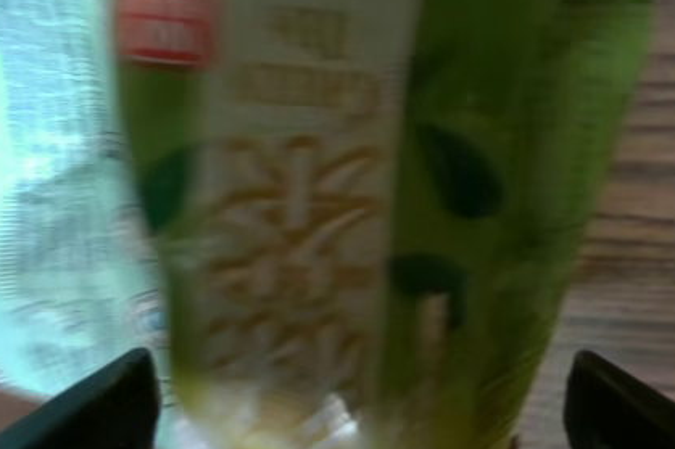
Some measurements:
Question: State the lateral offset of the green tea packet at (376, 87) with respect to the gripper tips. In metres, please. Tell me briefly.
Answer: 0.003 m right.

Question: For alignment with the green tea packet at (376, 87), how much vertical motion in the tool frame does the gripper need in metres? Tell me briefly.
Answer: Offset is 0.052 m up.

